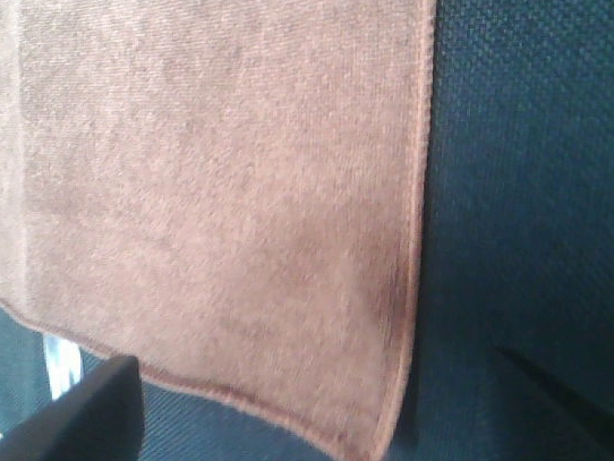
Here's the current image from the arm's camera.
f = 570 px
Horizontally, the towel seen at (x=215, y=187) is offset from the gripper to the left.
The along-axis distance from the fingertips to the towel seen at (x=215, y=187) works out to 3.3 inches.
